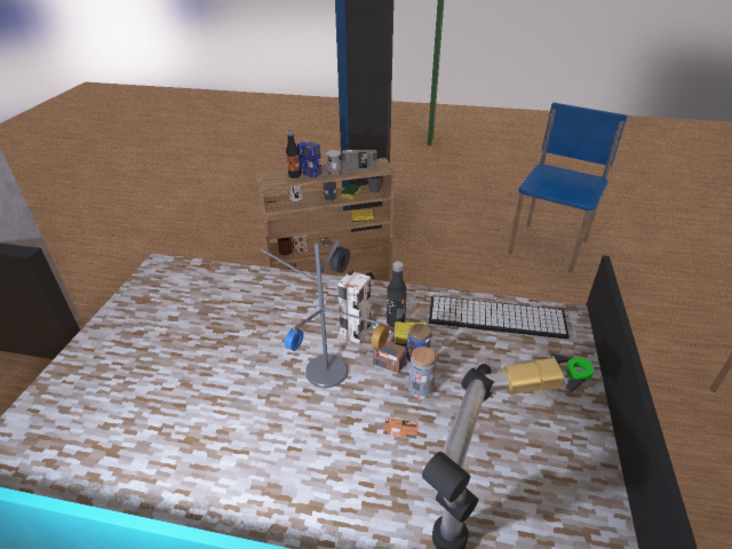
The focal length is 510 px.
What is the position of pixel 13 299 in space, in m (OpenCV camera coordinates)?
(-1.612, 0.112, 2.332)

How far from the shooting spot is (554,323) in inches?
63.86

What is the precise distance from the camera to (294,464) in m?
1.252

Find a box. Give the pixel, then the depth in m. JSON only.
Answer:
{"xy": [356, 305], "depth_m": 1.486}

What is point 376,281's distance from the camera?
1.822 meters

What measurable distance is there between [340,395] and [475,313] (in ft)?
1.741

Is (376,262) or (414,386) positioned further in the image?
(376,262)

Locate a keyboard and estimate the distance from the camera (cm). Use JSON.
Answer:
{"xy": [499, 317], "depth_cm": 164.5}

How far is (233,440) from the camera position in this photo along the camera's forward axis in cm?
130.6

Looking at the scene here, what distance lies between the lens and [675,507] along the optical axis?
3.143 ft

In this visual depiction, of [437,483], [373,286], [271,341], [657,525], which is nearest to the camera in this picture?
[437,483]

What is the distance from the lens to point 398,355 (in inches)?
57.21

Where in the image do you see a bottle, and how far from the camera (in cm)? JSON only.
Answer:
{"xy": [396, 296], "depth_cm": 155.4}

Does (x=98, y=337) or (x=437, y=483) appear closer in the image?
(x=437, y=483)

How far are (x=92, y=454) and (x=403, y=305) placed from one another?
928mm

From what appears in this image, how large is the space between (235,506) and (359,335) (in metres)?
0.588

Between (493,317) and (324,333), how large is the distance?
58.6cm

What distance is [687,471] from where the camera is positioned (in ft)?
6.764

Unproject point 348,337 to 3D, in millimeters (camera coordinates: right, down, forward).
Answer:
(-55, 197, 1586)

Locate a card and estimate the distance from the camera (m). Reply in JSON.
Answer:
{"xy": [400, 427], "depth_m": 1.335}

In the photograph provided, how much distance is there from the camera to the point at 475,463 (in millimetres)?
1251
